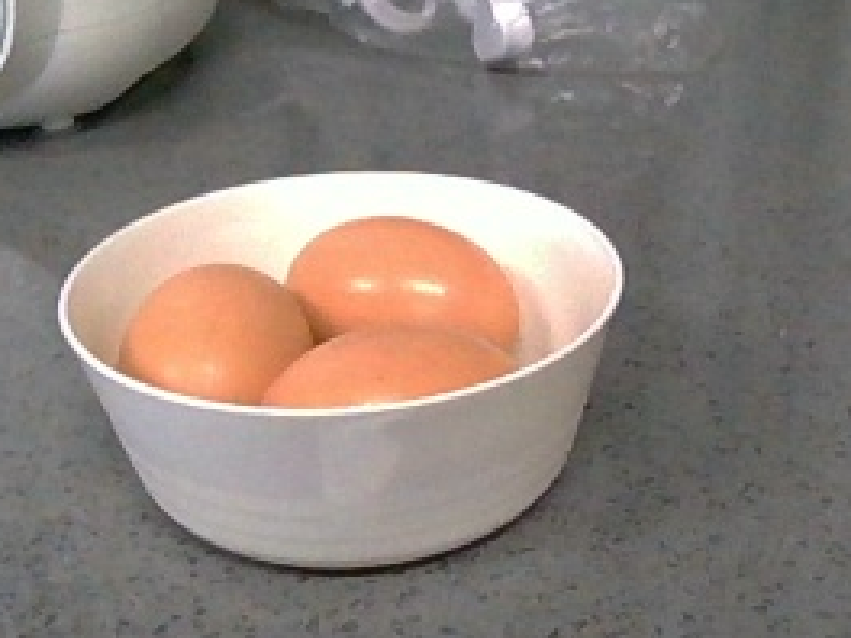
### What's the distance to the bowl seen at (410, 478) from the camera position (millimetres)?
Its depth is about 237 mm.

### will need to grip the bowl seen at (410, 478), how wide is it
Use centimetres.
Roughly 9.7 cm.

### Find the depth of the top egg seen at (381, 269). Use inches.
Close to 11.5 in.

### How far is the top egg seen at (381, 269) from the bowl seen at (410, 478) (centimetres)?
7.2 cm or so.

